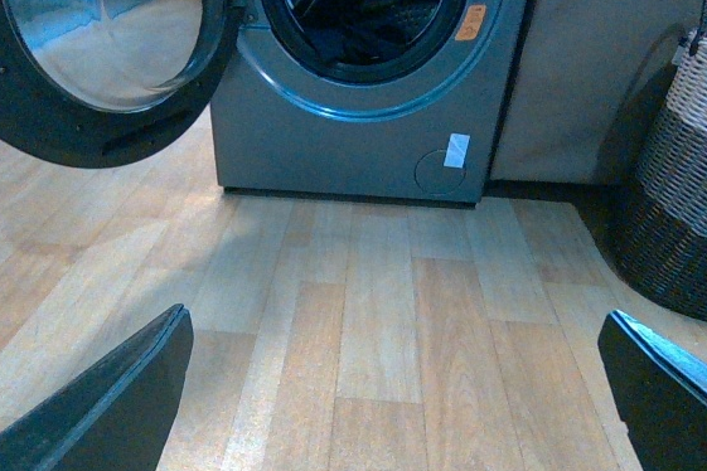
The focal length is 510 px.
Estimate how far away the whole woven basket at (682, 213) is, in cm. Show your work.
Actual size ≈ 45.9 cm
Edges: (680, 68), (680, 311)
Apparent size = 311 - 68 = 243 px
Distance from the camera = focal length · actual size / apparent size = 510 · 45.9 / 243 = 96.3 cm
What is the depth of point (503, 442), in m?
0.686
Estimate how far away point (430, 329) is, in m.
0.870
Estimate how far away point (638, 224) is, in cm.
99.4
